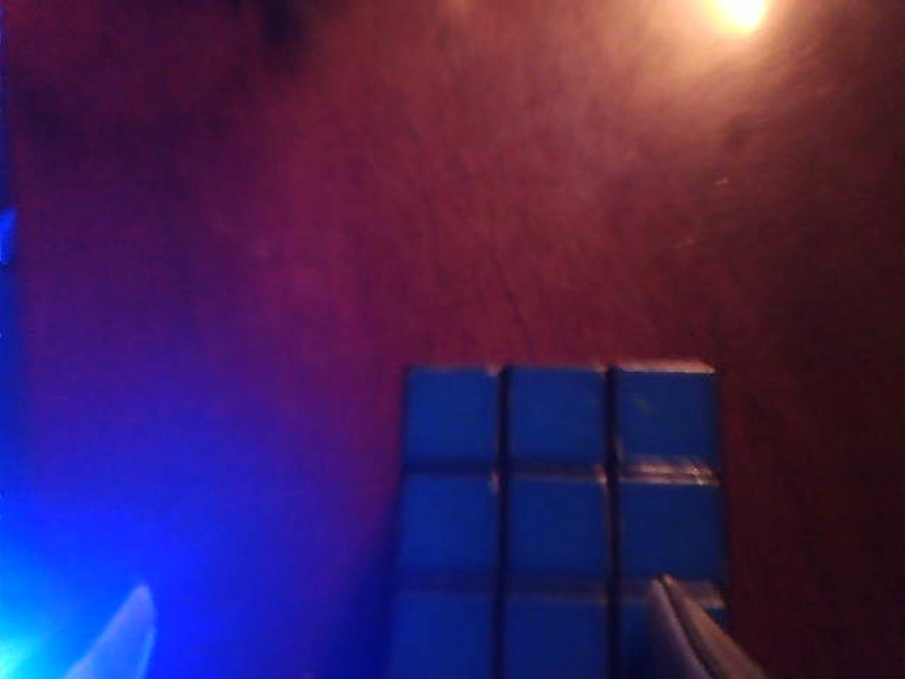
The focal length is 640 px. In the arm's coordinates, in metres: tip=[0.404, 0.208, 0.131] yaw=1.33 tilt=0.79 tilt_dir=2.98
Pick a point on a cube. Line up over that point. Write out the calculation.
Cube: pixel (559, 511)
Spot straight below the gripper: (417, 574)
Offset right in the picture ≈ 0.024 m
Offset up in the picture ≈ 0.011 m
Picture right, in the arm's axes = (cos(yaw), sin(yaw)) = (cos(1.33), sin(1.33)) = (0.238, 0.971)
Picture up, in the arm's axes = (-sin(yaw), cos(yaw)) = (-0.971, 0.238)
Move = offset right × picture right + offset up × picture up = 0.024 × (0.238, 0.971) + 0.011 × (-0.971, 0.238) = (-0.005, 0.026) m
Target = tip + move = (0.404, 0.208) + (-0.005, 0.026) = (0.399, 0.234) m
Length of the move = √((-0.005)² + 0.026²) = 0.026 m
Lined up before the move (within 0.02 m)? 0.026 ≥ 0.02, so no
